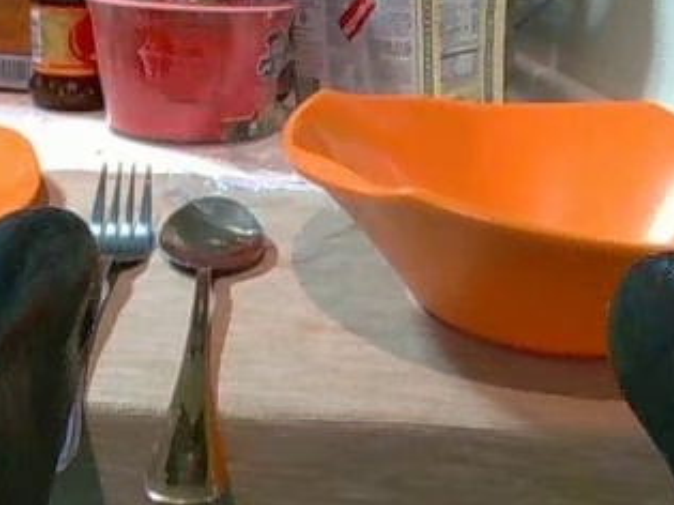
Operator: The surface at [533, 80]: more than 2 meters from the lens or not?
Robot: No.
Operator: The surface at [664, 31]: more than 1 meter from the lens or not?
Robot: No.
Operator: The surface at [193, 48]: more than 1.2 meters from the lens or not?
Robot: No.
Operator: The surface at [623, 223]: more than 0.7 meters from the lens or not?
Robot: No.
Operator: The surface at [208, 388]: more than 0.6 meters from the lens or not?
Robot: No.
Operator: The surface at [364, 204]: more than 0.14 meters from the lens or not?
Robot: Yes.
